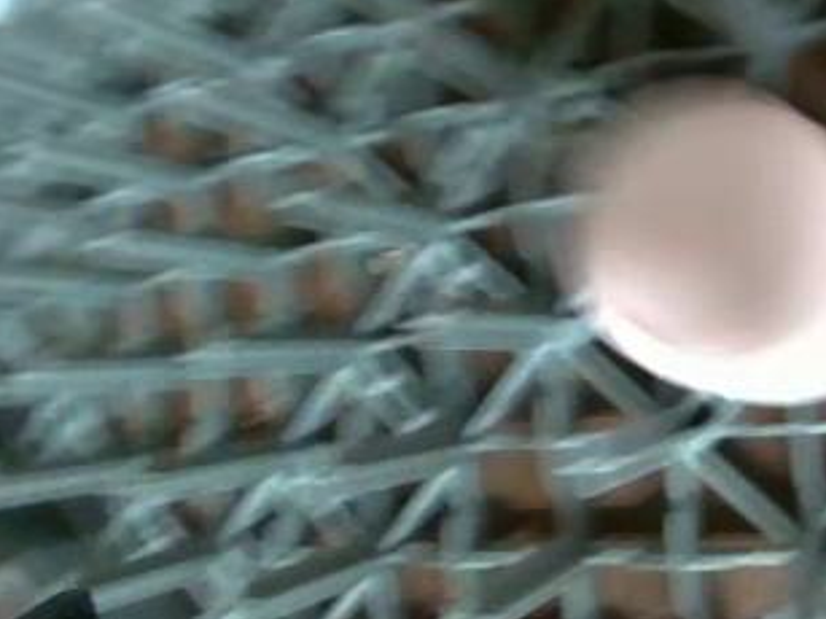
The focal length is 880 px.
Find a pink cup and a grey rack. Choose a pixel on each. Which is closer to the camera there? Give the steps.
Pink cup: at (743, 240), depth ≈ 16.6 cm
Grey rack: at (299, 375), depth ≈ 33.3 cm
Compare the depths: 16.6 < 33.3
Closer: pink cup
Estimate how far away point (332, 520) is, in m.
0.324
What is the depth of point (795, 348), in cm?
16.4
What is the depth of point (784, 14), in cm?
24.5
